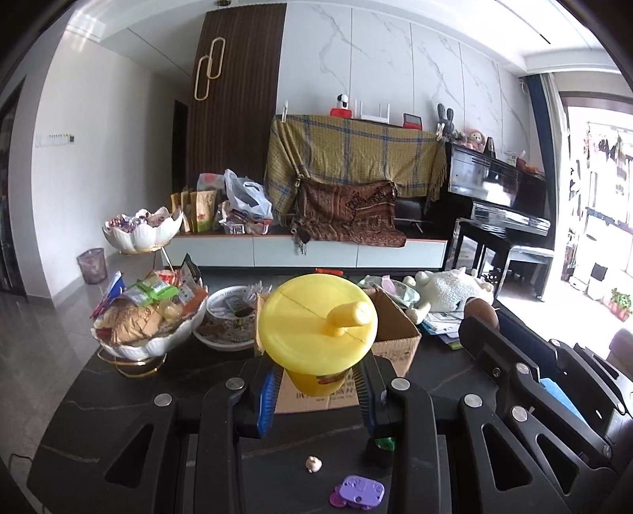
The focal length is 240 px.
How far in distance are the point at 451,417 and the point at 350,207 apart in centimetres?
164.9

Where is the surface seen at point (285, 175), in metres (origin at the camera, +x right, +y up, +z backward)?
(-0.202, 0.641, -1.474)

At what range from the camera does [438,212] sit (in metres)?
1.622

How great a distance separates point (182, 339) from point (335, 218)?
55.06 inches

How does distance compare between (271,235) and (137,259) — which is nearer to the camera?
(271,235)

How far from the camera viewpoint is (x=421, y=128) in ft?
4.687

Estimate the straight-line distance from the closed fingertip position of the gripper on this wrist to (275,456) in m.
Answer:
0.280

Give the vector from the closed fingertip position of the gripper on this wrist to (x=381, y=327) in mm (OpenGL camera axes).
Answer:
(120, -63, -306)

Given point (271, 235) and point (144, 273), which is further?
point (144, 273)

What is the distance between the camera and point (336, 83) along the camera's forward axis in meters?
1.390

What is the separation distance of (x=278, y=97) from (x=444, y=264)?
171.4cm

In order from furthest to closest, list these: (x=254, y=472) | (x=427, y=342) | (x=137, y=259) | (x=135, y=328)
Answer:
(x=137, y=259) > (x=427, y=342) > (x=135, y=328) > (x=254, y=472)

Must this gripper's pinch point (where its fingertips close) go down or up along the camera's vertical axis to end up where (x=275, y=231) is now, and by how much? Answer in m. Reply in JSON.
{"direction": "up", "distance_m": 0.308}

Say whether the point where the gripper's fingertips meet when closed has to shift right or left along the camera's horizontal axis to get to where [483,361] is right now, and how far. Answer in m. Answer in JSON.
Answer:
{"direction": "right", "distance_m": 0.081}

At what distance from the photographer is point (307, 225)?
1.546 meters

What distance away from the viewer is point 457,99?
4.738ft

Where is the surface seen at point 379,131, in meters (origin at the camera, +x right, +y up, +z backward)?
(0.425, 0.973, -1.414)

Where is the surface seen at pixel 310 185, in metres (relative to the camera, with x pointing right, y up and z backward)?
(-0.042, 0.582, -1.513)

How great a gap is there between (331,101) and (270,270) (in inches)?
51.10

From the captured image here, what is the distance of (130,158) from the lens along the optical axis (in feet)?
6.617

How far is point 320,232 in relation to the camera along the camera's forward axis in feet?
4.913

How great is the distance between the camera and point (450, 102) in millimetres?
1456

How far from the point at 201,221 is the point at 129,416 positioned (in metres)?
1.353

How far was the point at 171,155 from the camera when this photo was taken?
3022 mm

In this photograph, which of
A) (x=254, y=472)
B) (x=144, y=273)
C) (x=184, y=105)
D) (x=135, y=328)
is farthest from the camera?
(x=184, y=105)

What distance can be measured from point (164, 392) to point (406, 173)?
176.4 centimetres
